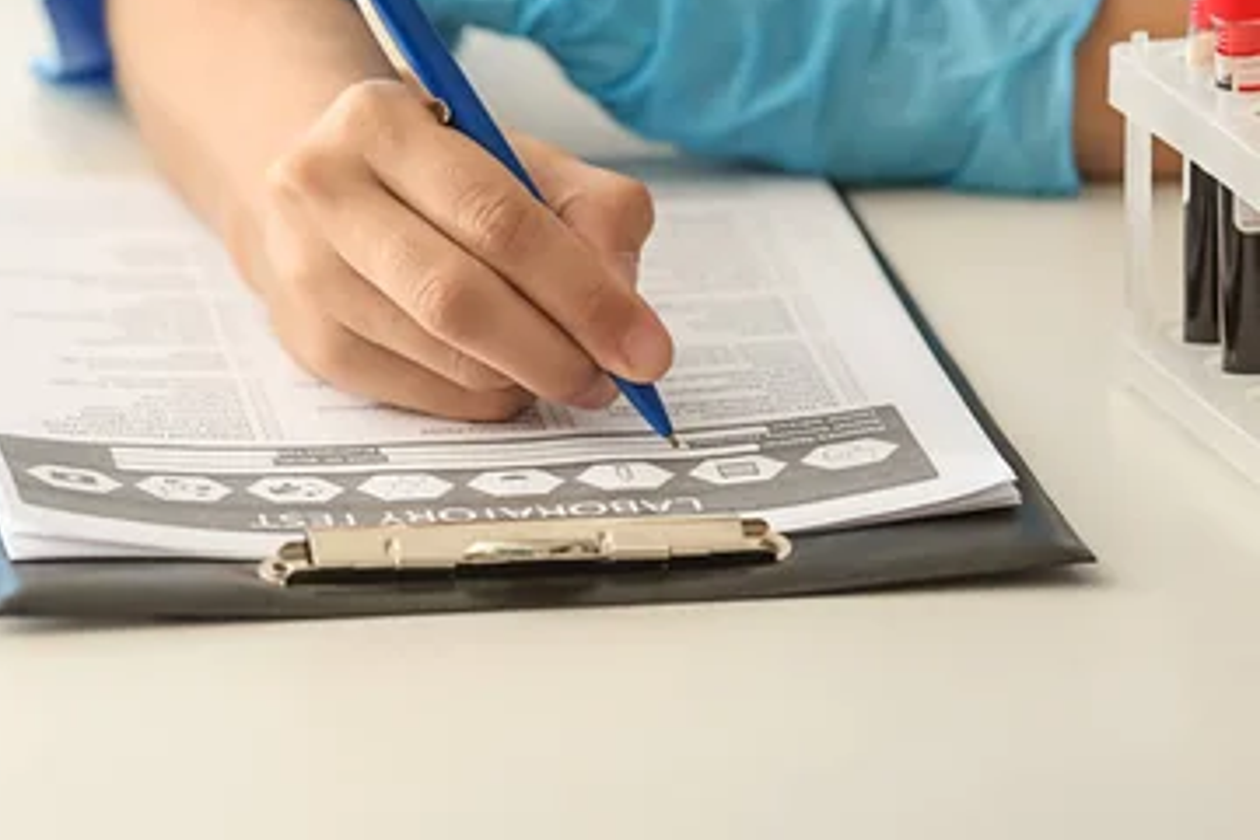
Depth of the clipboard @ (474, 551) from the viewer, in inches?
The camera is 34.6 inches from the clipboard @ (474, 551).

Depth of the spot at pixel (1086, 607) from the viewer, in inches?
The camera is 34.6 inches from the spot at pixel (1086, 607).

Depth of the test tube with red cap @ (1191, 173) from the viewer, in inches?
The camera is 37.2 inches from the test tube with red cap @ (1191, 173).

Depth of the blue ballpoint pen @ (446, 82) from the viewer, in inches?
The camera is 37.5 inches from the blue ballpoint pen @ (446, 82).

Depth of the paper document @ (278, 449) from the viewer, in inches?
The camera is 36.5 inches from the paper document @ (278, 449).

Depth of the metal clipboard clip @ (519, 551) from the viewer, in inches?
The camera is 34.6 inches from the metal clipboard clip @ (519, 551).

